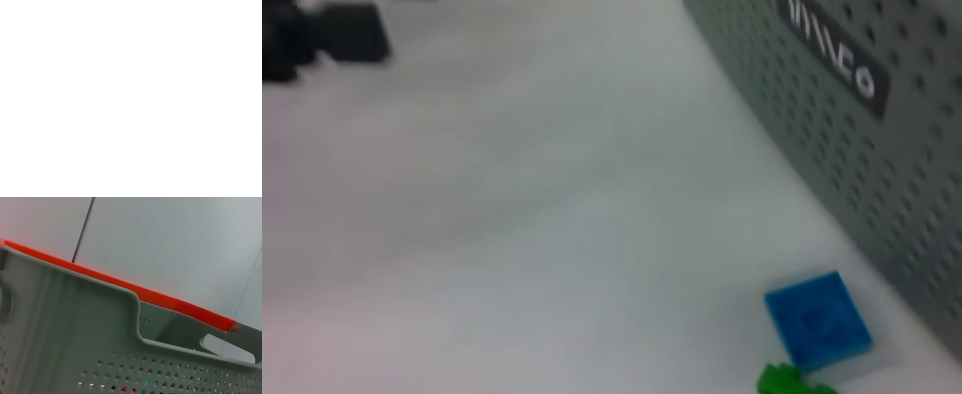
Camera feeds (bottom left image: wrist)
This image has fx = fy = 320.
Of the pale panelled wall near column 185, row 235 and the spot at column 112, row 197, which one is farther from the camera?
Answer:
pale panelled wall near column 185, row 235
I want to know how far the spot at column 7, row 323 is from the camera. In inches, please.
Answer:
11.5
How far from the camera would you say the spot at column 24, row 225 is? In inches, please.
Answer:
17.9
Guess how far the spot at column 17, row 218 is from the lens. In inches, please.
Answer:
17.6
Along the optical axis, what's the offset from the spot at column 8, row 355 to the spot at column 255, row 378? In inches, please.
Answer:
3.8
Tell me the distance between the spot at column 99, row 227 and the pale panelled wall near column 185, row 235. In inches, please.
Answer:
7.0
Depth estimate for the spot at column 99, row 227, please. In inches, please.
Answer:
20.2
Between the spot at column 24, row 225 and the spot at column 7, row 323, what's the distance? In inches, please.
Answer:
8.1
